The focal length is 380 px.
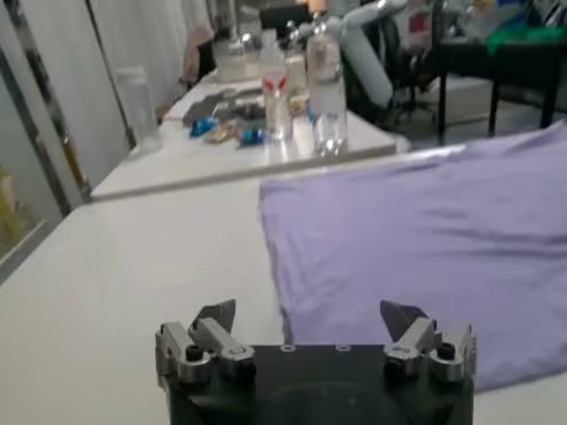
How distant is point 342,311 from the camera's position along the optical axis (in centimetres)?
32.3

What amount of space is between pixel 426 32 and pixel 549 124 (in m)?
3.30

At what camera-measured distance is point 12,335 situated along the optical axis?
0.36 m

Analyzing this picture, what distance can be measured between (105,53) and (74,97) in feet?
2.42

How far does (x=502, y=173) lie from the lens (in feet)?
1.73

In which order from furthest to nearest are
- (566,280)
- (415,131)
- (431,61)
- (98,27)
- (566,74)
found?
(415,131)
(431,61)
(98,27)
(566,74)
(566,280)

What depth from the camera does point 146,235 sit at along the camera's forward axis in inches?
20.20

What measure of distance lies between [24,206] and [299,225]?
0.56 metres

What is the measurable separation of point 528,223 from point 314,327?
27.1 centimetres

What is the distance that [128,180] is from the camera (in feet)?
2.46

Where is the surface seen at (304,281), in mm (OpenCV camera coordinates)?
(20, 66, 368)

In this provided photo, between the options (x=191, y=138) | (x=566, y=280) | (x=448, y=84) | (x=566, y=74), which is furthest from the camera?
(x=448, y=84)

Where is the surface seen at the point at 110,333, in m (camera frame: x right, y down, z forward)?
(-0.157, 0.109, 0.342)

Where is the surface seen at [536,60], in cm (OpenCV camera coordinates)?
(138.5, -83.0, 207.4)

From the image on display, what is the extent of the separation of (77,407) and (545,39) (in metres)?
2.64

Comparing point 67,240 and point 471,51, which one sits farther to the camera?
point 471,51

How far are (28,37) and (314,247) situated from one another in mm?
618

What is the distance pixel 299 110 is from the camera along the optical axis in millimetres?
1061

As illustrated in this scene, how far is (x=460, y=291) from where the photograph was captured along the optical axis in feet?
1.06

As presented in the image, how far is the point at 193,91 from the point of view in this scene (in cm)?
200.2

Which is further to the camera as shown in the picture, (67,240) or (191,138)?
(191,138)

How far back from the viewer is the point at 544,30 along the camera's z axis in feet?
7.78

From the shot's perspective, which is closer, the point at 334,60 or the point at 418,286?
the point at 418,286
